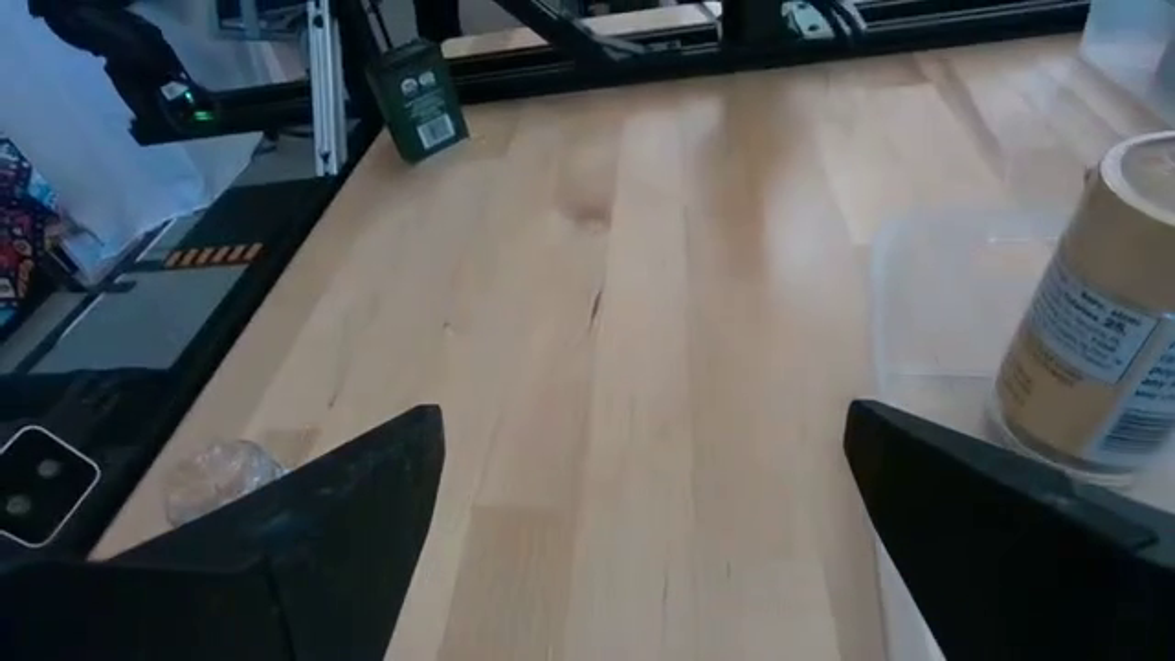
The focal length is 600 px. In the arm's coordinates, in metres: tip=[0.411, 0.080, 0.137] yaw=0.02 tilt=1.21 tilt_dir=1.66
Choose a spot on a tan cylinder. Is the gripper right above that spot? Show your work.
Tan cylinder: at (1104, 340)
Spot straight below the gripper: below the picture
Gap right in the picture ≈ 0.135 m
Gap up in the picture ≈ 0.061 m
Picture right, in the arm's axes = (cos(yaw), sin(yaw)) = (cos(0.02), sin(0.02)) = (1.000, 0.020)
Picture up, in the arm's axes = (-sin(yaw), cos(yaw)) = (-0.020, 1.000)
Move = gap right × picture right + gap up × picture up = 0.135 × (1.000, 0.020) + 0.061 × (-0.020, 1.000) = (0.134, 0.064) m
Target = tip + move = (0.411, 0.080) + (0.134, 0.064) = (0.545, 0.144) m
Length of the move = √(0.134² + 0.064²) = 0.148 m
Lined up (within 0.02 m)? 0.148 ≥ 0.02, so no
